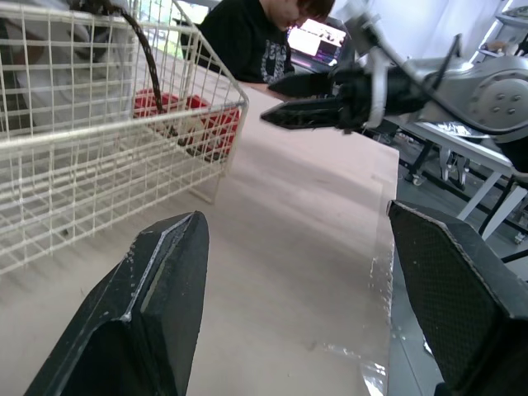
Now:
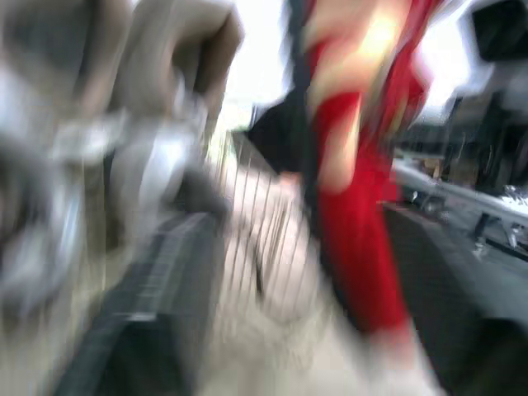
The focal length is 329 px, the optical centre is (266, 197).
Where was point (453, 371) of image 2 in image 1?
on the gripper
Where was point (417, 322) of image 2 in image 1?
on the gripper
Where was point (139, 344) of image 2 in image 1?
on the gripper
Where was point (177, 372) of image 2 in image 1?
on the gripper
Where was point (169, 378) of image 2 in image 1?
on the gripper
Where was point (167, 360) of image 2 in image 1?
on the gripper
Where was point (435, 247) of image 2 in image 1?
on the gripper
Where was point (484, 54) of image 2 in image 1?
out of view
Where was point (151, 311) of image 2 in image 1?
on the gripper
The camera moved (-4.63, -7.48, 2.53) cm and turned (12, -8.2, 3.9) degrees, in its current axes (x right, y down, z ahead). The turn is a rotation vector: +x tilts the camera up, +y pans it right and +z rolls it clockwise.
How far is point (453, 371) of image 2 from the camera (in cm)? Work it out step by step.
Match in image 1: it moves with the camera, so can't triangulate
Estimated depth ≈ 6.6 cm
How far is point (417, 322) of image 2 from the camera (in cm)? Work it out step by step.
Match in image 1: it moves with the camera, so can't triangulate
Estimated depth ≈ 7.9 cm
